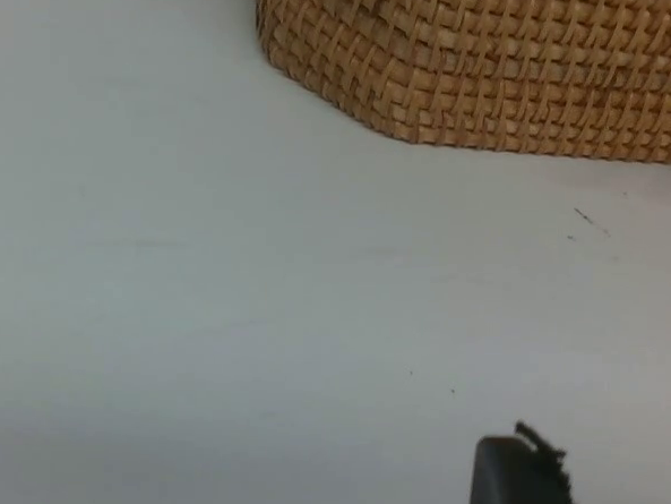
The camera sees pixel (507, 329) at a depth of 29 centimeters.
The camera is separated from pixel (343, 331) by 27 centimeters.
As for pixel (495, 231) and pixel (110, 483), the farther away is pixel (495, 231).
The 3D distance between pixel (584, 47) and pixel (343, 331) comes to 12 centimeters.
